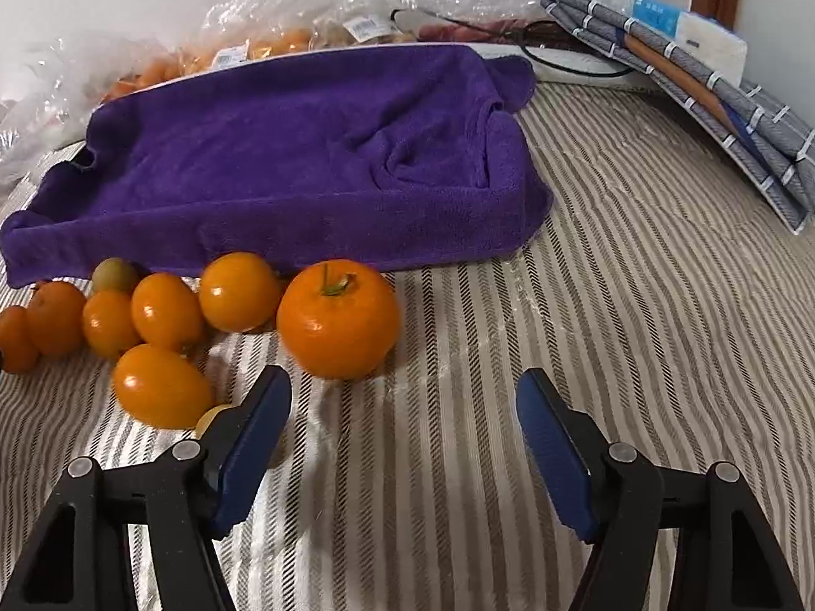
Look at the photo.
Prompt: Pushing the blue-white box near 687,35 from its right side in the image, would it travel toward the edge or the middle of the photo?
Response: the middle

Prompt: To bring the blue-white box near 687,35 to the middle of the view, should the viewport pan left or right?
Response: right

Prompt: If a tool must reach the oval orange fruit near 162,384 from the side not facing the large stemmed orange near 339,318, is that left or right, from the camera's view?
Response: left

